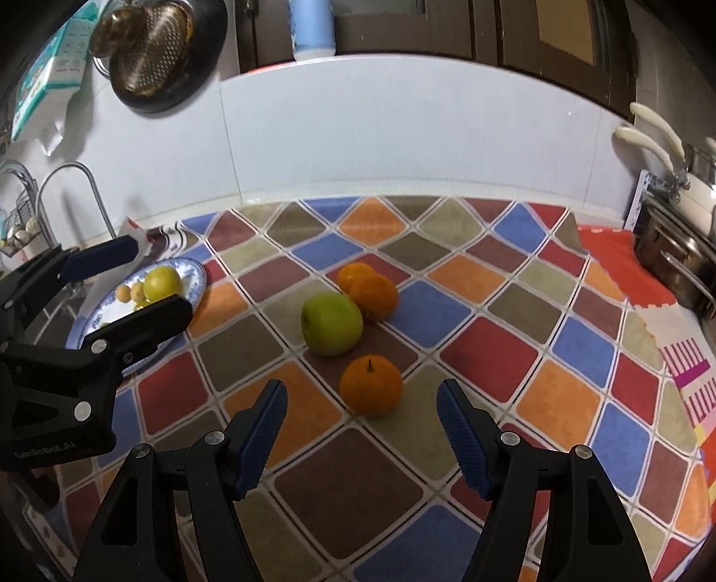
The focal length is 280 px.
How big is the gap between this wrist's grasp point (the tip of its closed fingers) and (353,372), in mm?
42

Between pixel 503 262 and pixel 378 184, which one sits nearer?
pixel 503 262

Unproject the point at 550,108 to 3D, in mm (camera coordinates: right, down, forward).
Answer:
(278, -295, 255)

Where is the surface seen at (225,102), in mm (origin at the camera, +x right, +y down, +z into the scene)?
(-191, -288, 272)

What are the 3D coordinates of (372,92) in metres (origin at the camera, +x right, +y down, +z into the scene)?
(0.013, -0.278, 0.278)

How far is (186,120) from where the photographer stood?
0.915 feet

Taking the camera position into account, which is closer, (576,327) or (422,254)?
(576,327)

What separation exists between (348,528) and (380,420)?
77 mm

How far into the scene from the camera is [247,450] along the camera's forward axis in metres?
0.070

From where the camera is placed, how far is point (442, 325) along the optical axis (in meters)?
0.237

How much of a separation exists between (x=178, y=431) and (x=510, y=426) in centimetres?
24.9

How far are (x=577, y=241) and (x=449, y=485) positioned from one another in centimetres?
40.2

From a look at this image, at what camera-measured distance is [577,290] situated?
0.261m

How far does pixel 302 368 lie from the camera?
211 mm

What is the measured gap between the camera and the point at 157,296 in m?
0.249

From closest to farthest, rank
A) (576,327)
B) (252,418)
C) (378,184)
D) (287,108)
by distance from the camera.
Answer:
(252,418) → (576,327) → (287,108) → (378,184)

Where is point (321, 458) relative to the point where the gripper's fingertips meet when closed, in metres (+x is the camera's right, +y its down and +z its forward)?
(-0.027, 0.060, 0.028)

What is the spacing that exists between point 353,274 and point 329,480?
17.5 cm

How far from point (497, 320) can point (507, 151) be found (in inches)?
10.56

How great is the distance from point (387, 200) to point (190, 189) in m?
0.323

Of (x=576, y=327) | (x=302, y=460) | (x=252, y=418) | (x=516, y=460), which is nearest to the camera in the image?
(x=516, y=460)

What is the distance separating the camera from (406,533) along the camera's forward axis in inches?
4.64

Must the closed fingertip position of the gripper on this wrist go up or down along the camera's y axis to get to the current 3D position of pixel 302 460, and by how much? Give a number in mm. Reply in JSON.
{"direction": "down", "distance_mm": 62}

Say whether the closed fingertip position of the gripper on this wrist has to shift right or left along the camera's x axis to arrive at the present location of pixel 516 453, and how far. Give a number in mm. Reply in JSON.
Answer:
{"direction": "right", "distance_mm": 45}

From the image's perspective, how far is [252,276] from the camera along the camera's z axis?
0.307 metres

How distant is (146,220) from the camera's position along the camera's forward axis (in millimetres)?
387
